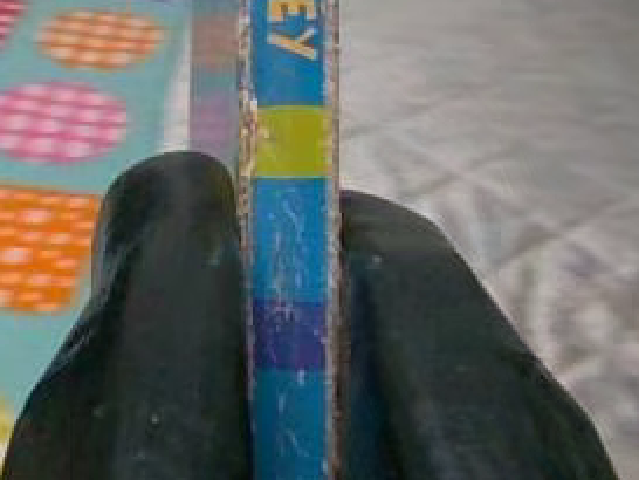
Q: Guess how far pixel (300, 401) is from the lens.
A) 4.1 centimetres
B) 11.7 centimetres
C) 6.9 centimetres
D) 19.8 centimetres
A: C
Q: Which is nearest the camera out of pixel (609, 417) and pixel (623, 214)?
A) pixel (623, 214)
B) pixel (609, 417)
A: B
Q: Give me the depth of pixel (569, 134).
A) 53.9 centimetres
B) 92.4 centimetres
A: B
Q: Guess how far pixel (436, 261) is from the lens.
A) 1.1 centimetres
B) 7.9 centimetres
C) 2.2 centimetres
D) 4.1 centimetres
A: B
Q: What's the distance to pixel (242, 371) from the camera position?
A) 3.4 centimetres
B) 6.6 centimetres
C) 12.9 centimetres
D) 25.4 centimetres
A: B
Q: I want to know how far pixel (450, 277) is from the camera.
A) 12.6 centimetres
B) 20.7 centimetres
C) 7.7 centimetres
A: C
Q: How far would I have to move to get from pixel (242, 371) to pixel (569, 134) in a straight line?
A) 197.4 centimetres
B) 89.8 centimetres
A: B
